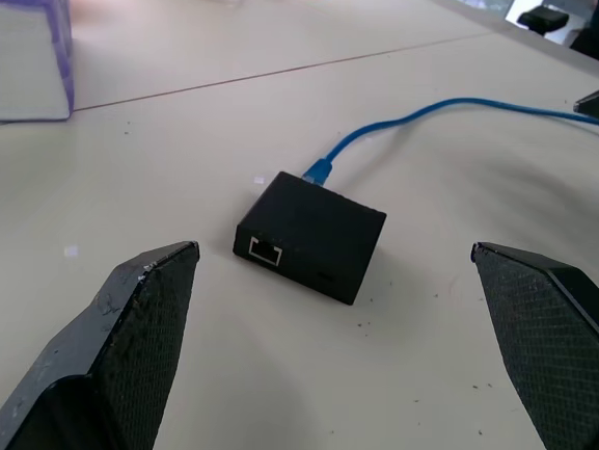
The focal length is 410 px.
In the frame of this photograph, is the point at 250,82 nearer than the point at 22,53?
No

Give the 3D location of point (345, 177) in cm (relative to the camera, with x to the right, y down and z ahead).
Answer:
(2.6, -2.7, 23.4)

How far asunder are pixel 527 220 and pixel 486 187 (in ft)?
0.11

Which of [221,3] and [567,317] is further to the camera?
[221,3]

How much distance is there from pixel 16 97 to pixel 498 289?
224 millimetres

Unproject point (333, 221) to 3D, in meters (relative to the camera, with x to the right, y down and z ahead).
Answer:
(0.015, -0.001, 0.177)

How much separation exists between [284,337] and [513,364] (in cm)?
8.4

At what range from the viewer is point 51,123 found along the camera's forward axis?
0.22 metres

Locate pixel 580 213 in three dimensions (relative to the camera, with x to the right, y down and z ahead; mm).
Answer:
(178, -7, 256)

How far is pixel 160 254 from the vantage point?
85 millimetres

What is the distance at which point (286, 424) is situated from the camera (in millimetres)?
122

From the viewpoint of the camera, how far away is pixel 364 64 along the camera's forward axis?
0.38 m

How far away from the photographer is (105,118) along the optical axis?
0.23m

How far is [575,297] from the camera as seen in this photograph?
0.07 metres

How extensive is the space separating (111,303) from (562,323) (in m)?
0.07

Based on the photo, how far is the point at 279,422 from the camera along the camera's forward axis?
122 millimetres

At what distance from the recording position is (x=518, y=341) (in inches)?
3.21

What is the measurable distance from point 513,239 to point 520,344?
16.0cm

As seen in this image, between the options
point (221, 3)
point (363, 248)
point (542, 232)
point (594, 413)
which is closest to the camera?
point (594, 413)

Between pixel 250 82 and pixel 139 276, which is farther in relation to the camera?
pixel 250 82

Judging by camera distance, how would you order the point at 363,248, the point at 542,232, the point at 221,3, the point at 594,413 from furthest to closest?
the point at 221,3 > the point at 542,232 > the point at 363,248 > the point at 594,413

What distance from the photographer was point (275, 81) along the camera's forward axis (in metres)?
0.31

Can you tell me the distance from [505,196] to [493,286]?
0.18 meters
